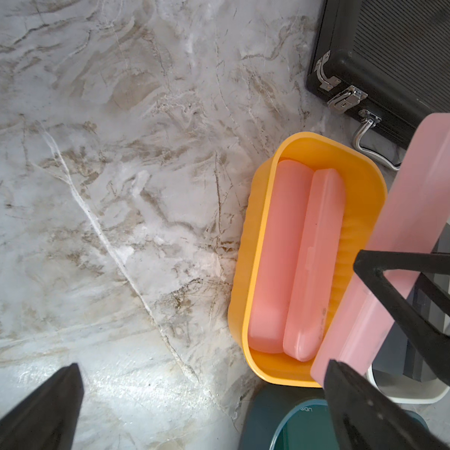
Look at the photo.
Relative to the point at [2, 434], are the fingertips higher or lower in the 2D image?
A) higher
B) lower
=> A) higher
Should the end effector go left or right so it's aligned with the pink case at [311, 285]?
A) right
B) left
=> A) right
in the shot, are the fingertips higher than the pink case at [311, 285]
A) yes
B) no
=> B) no
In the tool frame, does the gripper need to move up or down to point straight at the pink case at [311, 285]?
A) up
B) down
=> B) down
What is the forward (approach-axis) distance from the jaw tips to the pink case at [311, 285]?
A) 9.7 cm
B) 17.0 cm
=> B) 17.0 cm
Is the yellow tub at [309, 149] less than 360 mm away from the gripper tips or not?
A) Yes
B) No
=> A) Yes
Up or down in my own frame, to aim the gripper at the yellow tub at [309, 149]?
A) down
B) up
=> B) up
